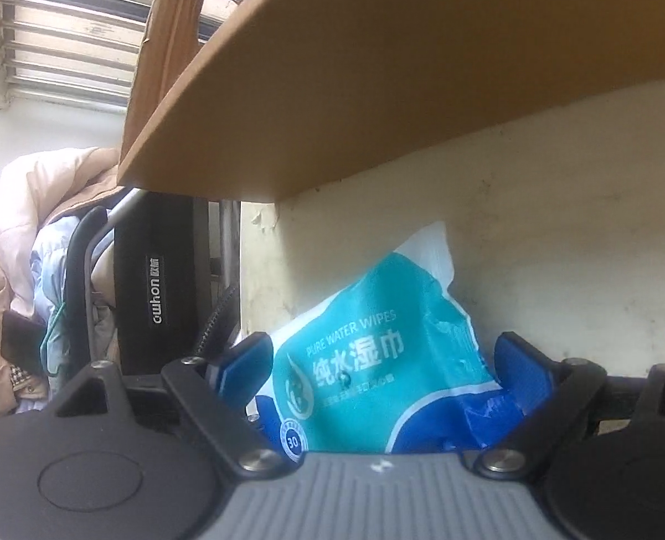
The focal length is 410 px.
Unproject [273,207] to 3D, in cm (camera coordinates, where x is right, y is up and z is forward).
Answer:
(-4.6, 4.8, 31.7)

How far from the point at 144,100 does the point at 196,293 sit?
0.381 meters

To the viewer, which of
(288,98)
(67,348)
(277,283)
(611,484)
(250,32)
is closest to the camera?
(611,484)

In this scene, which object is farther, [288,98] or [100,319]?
[100,319]

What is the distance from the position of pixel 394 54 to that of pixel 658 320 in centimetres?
13.0

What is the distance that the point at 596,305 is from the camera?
0.437 feet

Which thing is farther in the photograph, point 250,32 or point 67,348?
point 67,348

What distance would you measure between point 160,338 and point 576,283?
531 mm

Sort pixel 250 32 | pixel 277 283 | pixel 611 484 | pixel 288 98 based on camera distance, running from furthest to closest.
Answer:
pixel 277 283, pixel 288 98, pixel 250 32, pixel 611 484

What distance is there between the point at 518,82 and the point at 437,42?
41 millimetres

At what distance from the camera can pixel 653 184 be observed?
0.380 ft

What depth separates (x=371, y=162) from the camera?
22.3 centimetres

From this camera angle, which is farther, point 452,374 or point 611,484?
point 452,374

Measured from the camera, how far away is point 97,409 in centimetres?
7.9

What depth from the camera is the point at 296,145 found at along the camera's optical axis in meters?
0.200

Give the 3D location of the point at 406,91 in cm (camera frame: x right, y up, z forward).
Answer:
(2.7, 6.7, 14.6)

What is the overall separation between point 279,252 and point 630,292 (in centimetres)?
24.1

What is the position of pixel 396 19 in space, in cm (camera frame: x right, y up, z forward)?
(1.6, 7.1, 10.3)

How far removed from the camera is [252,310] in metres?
0.351

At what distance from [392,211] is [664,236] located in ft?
0.452

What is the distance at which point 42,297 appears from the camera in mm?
455

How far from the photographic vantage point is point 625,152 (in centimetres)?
12.4

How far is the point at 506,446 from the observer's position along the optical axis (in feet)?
0.199
